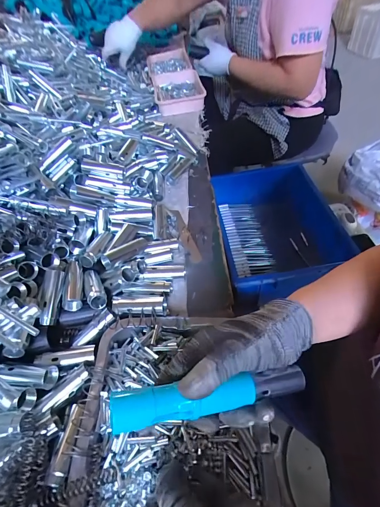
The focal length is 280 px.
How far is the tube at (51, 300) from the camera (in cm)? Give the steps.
Edge pixels: (55, 268), (44, 326)
True size ~ 7.5 cm
Size in the image = sqrt((55 - 44)**2 + (326 - 268)**2) = 59 px
Depth = focal length * true size / size in the image = 280 * 7.5 / 59 = 35.6 cm
